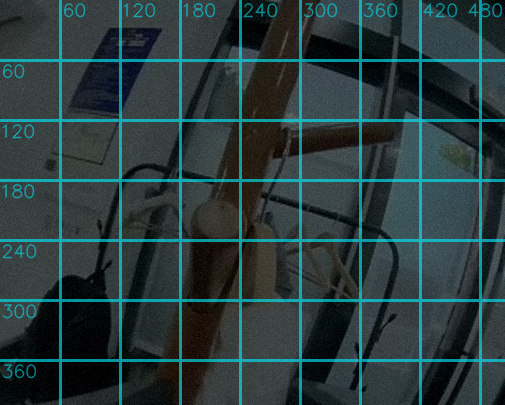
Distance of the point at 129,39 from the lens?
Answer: 999 millimeters
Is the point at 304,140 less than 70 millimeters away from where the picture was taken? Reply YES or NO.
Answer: NO
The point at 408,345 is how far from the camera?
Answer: 1071 millimeters
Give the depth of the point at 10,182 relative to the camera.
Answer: 892 millimeters
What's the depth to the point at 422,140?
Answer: 1279 millimeters
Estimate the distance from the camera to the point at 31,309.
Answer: 801 millimeters
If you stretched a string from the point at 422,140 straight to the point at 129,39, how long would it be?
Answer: 1549 millimeters
